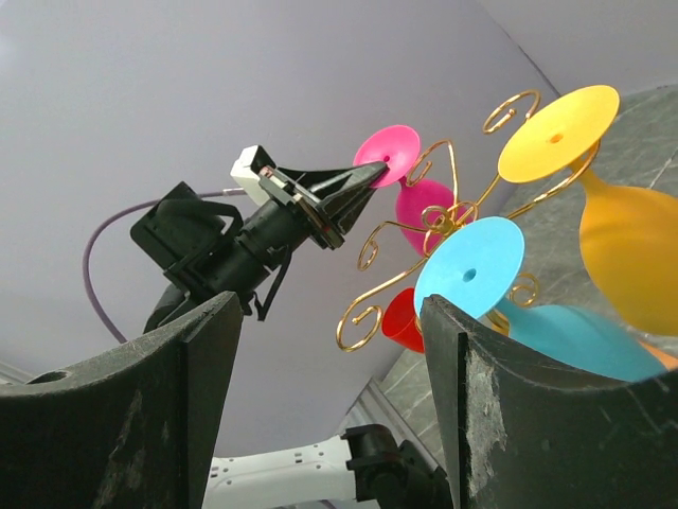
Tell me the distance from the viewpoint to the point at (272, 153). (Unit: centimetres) 73.6 cm
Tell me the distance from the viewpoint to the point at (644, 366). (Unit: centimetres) 25.3 cm
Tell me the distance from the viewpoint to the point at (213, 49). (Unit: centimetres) 68.4 cm
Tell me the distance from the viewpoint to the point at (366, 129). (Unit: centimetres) 77.6 cm
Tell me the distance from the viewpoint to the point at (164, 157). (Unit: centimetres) 68.9 cm
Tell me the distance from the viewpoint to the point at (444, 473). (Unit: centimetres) 59.3 cm
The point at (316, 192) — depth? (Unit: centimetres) 41.5 cm
